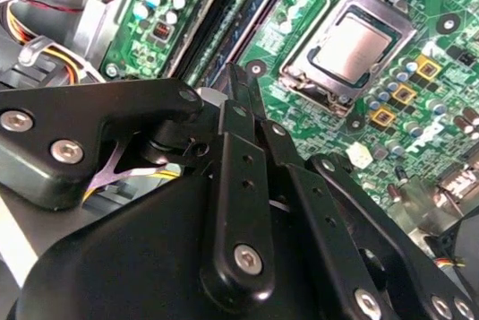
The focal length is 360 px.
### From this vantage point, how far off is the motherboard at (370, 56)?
The motherboard at (370, 56) sits about 19.6 centimeters away.

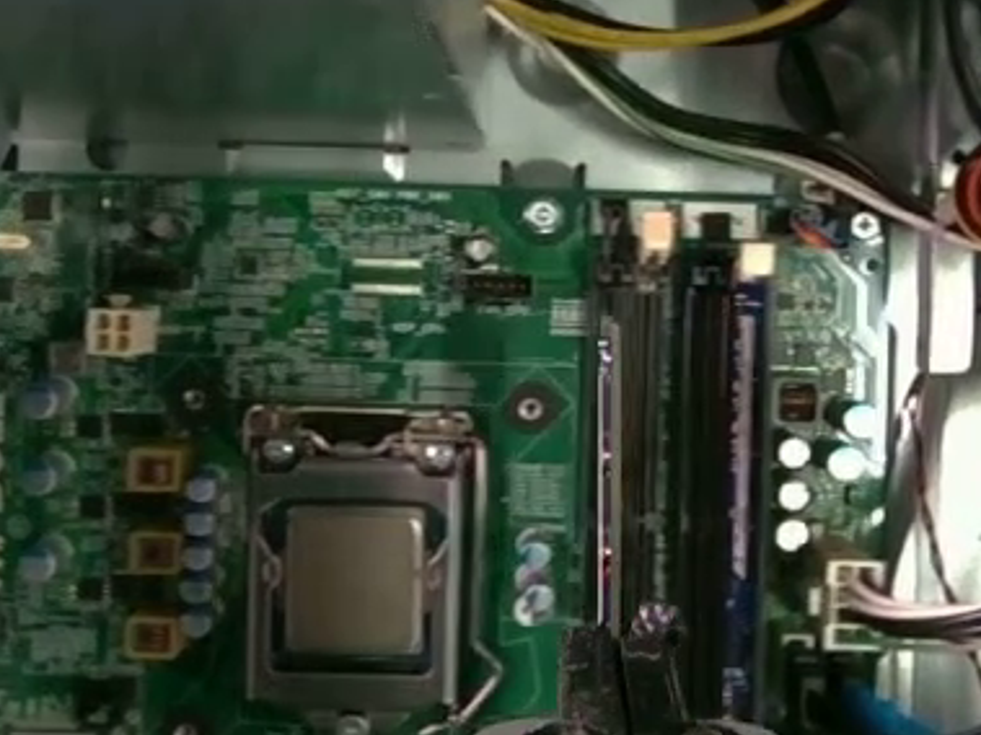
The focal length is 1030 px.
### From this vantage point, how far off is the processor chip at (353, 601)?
The processor chip at (353, 601) sits about 22.3 centimeters away.

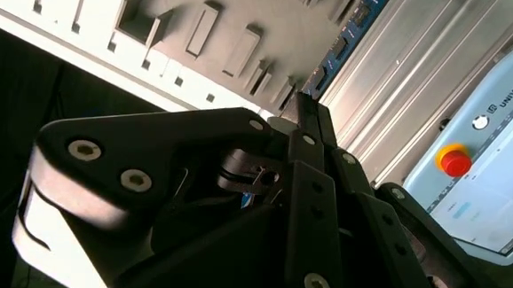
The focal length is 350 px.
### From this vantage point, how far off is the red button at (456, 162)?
The red button at (456, 162) sits about 37.6 centimeters away.

